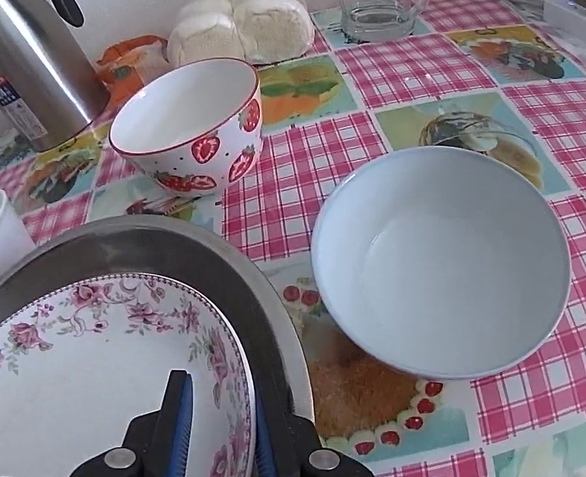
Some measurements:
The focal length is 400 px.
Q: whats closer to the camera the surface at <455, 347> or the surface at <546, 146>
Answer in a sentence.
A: That would be the surface at <455, 347>.
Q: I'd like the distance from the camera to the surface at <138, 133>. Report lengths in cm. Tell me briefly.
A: 27.9 centimetres.
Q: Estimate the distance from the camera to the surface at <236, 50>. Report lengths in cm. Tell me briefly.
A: 36.2 centimetres.
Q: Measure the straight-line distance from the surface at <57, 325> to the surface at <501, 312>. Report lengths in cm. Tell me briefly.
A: Roughly 21.1 centimetres in a straight line.
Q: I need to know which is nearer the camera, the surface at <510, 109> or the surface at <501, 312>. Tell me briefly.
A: Closer: the surface at <501, 312>
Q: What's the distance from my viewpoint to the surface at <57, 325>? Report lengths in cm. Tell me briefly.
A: 17.3 centimetres or so.
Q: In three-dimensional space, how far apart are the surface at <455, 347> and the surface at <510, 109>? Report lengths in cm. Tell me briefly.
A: Around 21.5 centimetres.
